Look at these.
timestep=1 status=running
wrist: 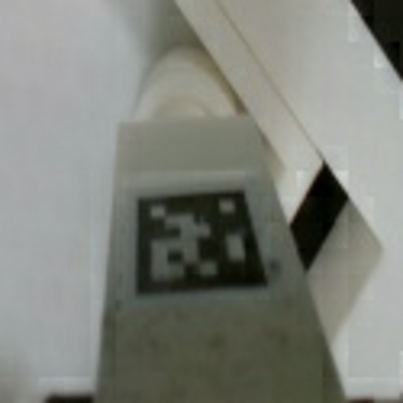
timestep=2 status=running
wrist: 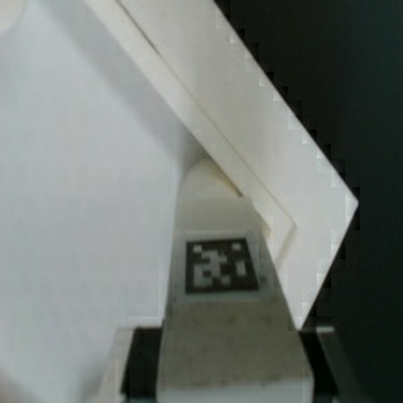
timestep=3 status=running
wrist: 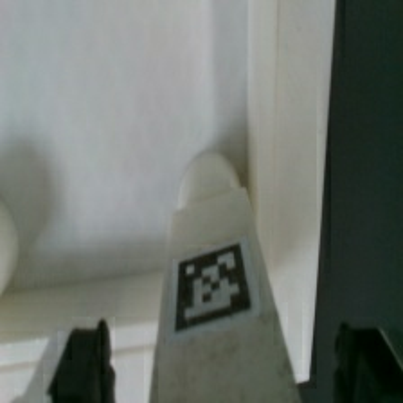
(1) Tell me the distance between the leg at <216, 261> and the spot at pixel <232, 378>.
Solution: I'd say 28 millimetres.
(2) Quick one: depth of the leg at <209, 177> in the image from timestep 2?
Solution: Its depth is about 116 millimetres.
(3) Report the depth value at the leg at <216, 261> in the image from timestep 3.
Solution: Around 89 millimetres.
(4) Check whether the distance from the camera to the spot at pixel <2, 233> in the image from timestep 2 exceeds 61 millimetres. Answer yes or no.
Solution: yes
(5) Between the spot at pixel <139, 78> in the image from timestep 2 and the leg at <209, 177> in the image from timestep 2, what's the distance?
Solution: Straight line: 47 millimetres.
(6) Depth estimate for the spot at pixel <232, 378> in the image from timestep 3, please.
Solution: Maybe 63 millimetres.
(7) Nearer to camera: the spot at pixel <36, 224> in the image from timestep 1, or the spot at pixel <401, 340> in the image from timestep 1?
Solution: The nearer one is the spot at pixel <401, 340> in the image from timestep 1.
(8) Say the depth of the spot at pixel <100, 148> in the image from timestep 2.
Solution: The spot at pixel <100, 148> in the image from timestep 2 sits about 139 millimetres away.
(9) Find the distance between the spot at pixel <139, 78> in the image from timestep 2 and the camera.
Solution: 135 millimetres, roughly.
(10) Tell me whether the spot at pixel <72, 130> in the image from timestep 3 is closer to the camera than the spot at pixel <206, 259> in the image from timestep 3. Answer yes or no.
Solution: no
